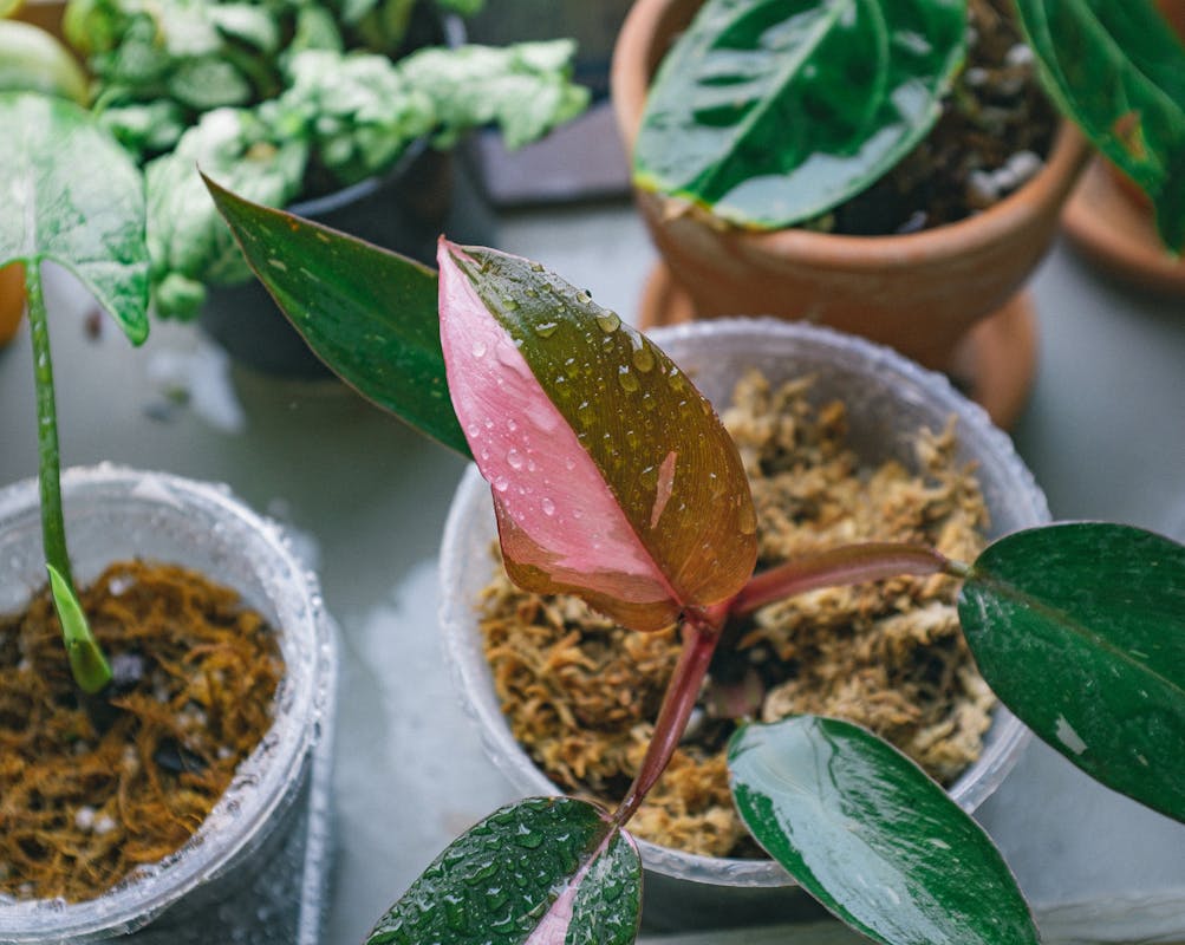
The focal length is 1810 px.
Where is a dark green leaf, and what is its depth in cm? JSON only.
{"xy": [353, 310], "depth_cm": 32.4}
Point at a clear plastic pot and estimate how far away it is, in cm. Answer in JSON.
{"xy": [872, 437], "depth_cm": 41.5}
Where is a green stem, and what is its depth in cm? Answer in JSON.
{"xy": [50, 501], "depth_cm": 33.0}
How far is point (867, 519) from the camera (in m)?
0.39
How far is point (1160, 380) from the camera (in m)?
0.49
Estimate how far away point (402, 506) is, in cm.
47.4
